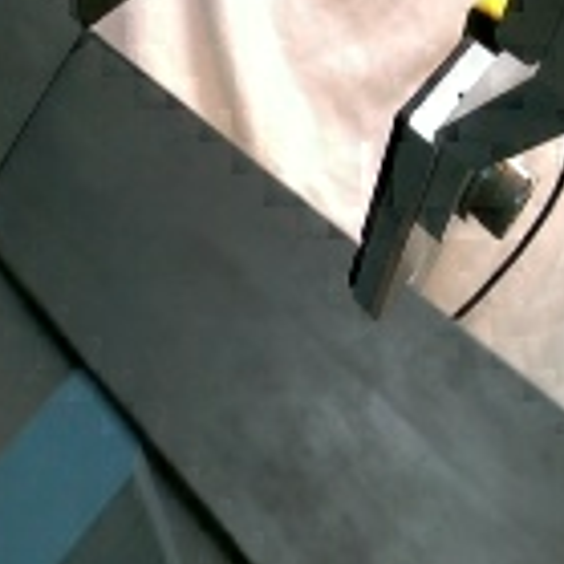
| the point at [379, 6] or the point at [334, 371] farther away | The point at [379, 6]. |
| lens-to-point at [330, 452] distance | 390 millimeters. |
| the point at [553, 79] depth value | 93 millimeters. |
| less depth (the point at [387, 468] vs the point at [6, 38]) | The point at [387, 468]. |
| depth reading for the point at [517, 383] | 435 millimeters. |
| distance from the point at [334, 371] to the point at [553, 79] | 335 millimeters. |
